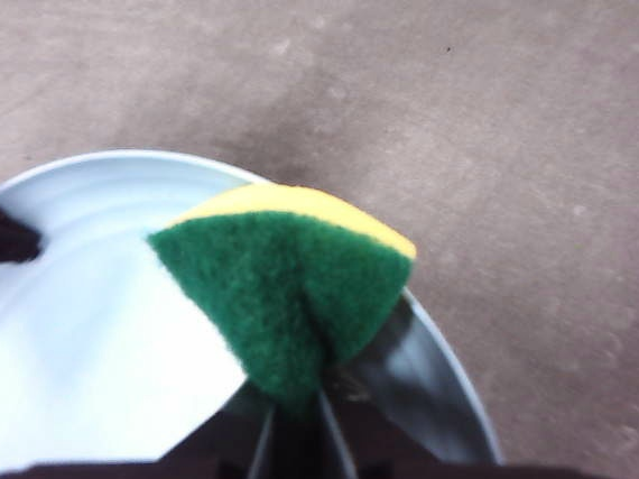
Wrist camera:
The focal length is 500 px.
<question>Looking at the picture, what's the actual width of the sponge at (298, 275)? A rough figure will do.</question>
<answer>Around 5 cm</answer>
